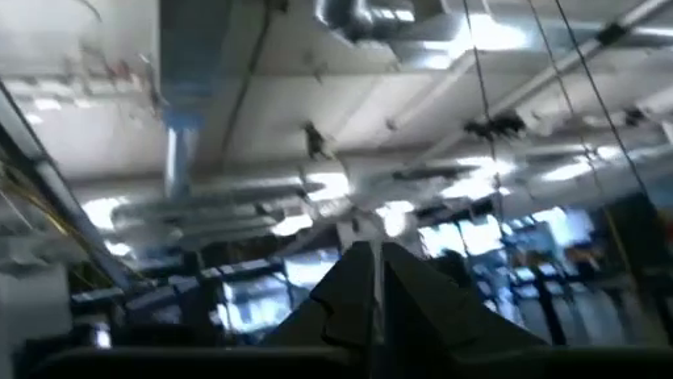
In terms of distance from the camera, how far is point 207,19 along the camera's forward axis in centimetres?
212.3

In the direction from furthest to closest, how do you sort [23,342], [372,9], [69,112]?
[23,342]
[69,112]
[372,9]

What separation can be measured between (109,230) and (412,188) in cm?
345.9

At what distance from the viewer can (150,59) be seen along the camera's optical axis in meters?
2.89

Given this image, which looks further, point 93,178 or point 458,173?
point 458,173

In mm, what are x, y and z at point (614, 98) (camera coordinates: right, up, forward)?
(2739, 899, 4134)

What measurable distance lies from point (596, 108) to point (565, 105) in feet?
1.05

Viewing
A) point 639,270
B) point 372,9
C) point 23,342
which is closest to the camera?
point 372,9

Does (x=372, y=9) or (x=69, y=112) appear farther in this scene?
(x=69, y=112)

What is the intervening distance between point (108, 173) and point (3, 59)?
5.142 ft

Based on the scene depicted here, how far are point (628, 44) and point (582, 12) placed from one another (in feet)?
1.57

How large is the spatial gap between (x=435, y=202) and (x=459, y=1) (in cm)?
294.3

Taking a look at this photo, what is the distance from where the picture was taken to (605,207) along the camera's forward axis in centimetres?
444.1

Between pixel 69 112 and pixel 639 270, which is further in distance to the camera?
pixel 639 270

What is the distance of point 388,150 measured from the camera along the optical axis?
5031 mm

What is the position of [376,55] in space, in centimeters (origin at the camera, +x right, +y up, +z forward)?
(32.3, 107.4, 341.3)

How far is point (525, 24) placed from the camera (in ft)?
8.98

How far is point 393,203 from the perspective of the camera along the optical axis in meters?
5.21

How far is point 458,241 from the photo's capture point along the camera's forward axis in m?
4.84

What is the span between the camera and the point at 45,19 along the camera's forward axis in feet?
7.84

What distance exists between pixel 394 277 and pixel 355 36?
8.027 feet

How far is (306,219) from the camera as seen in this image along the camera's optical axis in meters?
5.32

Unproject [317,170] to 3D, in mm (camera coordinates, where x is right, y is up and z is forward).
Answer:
(-218, 219, 4907)
